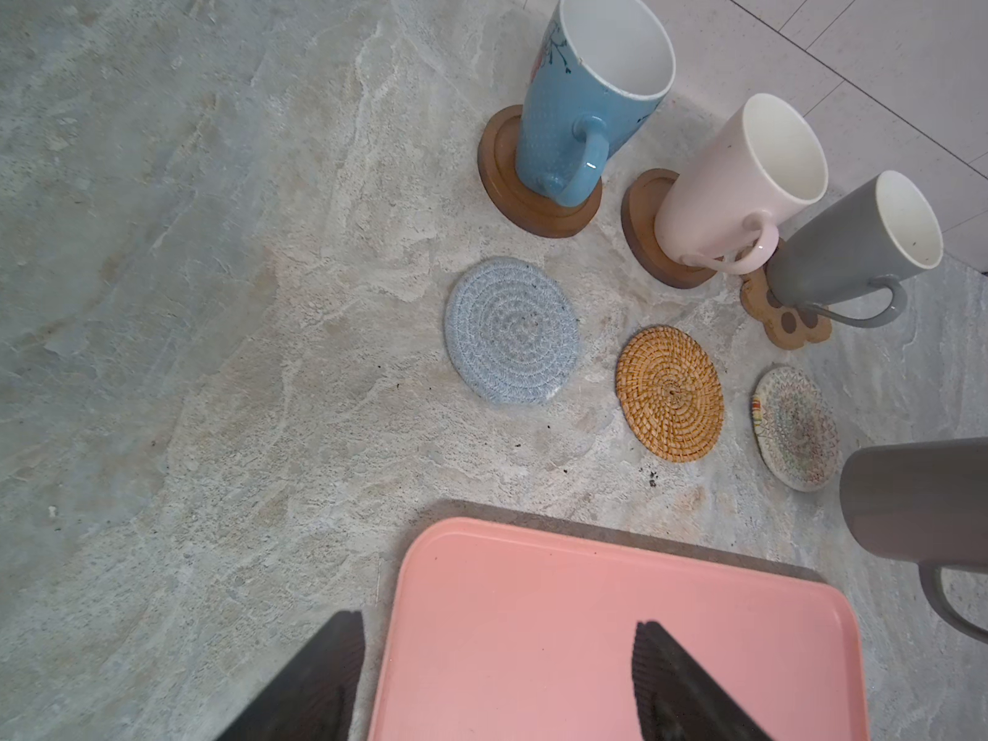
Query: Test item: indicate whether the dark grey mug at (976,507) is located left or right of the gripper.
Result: Right.
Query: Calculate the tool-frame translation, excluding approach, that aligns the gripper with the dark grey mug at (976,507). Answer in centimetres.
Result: Right: 27.8 cm, then down: 7.3 cm.
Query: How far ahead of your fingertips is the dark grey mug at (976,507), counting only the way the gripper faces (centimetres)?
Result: 12.2 cm.
